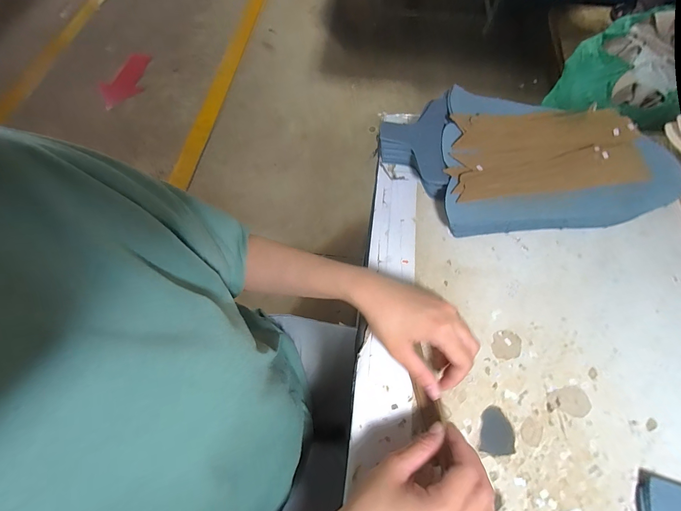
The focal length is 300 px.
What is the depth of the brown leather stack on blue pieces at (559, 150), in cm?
39.1
